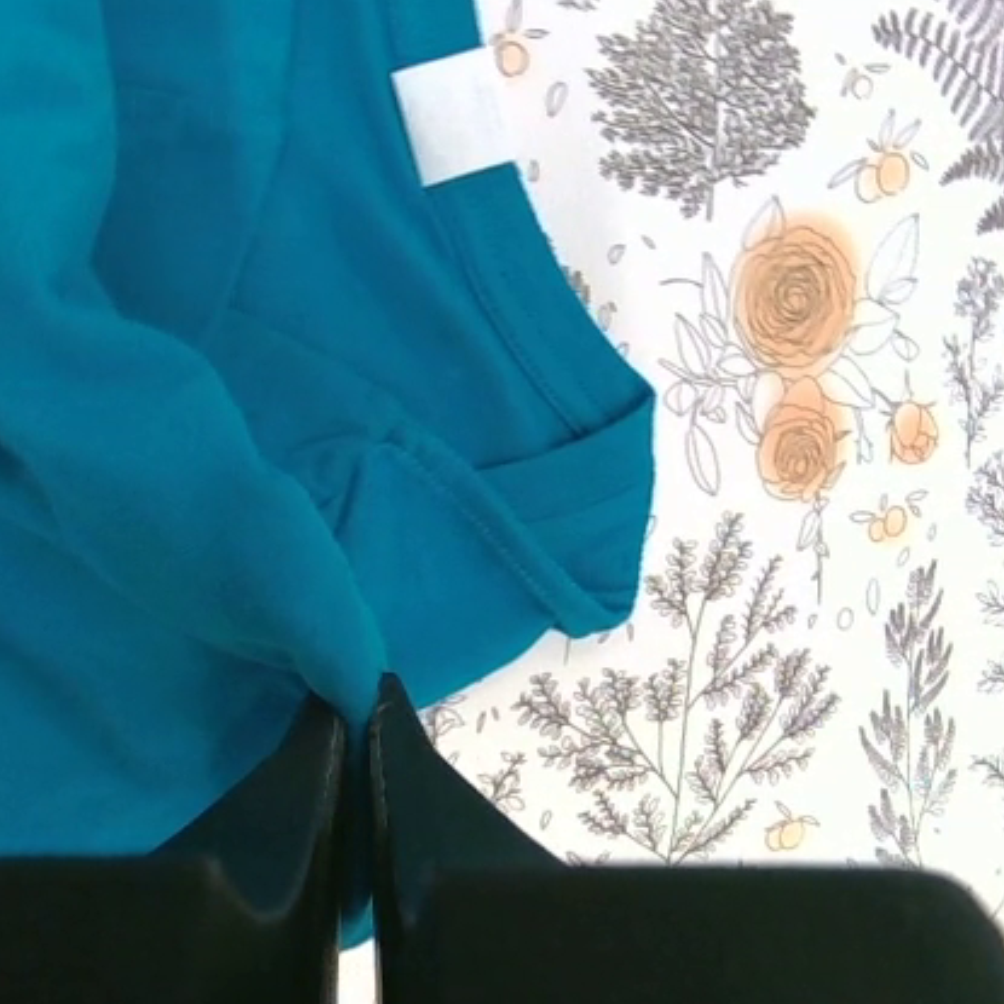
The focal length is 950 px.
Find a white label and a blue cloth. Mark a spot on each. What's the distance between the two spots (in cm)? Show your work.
White label: at (451, 95), depth ≈ 22.0 cm
Blue cloth: at (68, 405), depth ≈ 16.3 cm
Offset in the image plane ≈ 10.8 cm
Depth offset = 22.0 - 16.3 = 5.7 cm
Straight-line distance = sqrt(offset in the image plane^2 + depth offset^2) = sqrt(10.8^2 + 5.7^2) = 12.2 cm
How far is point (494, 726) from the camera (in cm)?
25.9
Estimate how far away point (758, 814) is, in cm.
28.9
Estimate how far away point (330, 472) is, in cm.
22.6
